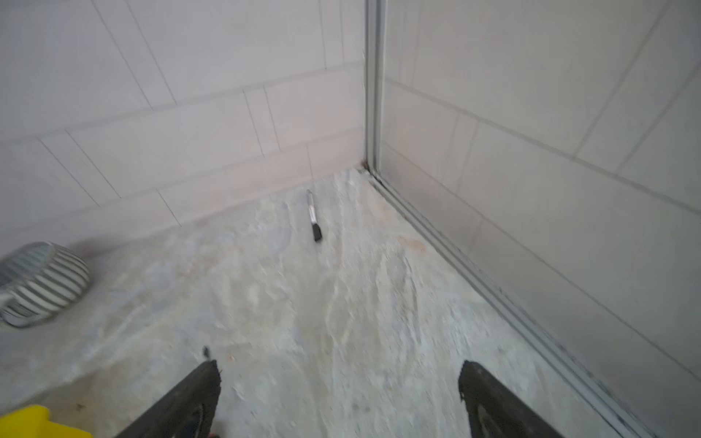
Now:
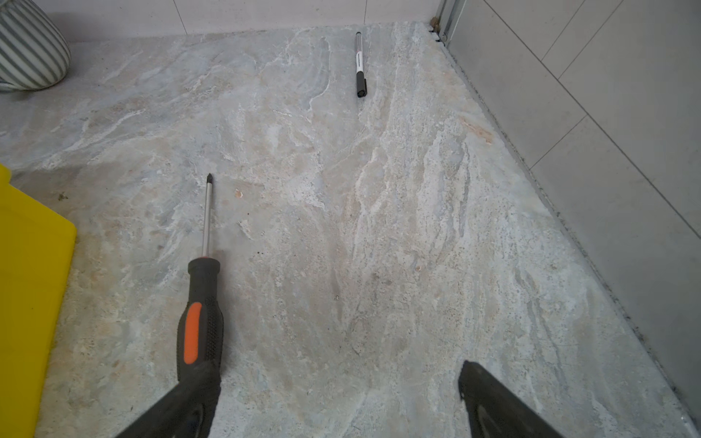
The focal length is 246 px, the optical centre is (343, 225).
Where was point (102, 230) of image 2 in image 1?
[114, 432]
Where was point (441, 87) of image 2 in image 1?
[379, 214]
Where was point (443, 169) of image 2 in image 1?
[393, 285]
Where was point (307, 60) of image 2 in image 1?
[274, 221]
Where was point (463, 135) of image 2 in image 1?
[402, 251]
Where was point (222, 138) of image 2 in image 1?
[213, 310]
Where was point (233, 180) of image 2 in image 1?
[224, 347]
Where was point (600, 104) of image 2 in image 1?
[486, 209]
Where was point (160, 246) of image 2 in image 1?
hidden
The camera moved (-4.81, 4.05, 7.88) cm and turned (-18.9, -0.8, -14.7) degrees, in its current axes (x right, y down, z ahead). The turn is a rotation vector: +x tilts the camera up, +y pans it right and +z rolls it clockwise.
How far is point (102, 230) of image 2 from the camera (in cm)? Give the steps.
In image 1: (114, 432)
Lens distortion: small, but non-square pixels can throw off triangulation
Estimated depth: about 23.5 cm
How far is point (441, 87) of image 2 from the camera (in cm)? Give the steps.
In image 1: (379, 214)
Lens distortion: small, but non-square pixels can throw off triangulation
Estimated depth: about 36.6 cm
